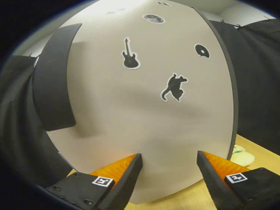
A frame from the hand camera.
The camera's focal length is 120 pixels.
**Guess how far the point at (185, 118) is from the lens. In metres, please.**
0.152

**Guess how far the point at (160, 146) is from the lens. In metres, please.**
0.147

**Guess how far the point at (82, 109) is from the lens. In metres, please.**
0.125

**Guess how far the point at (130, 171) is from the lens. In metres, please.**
0.098

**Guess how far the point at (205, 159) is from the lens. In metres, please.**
0.105

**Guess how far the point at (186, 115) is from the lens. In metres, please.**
0.152

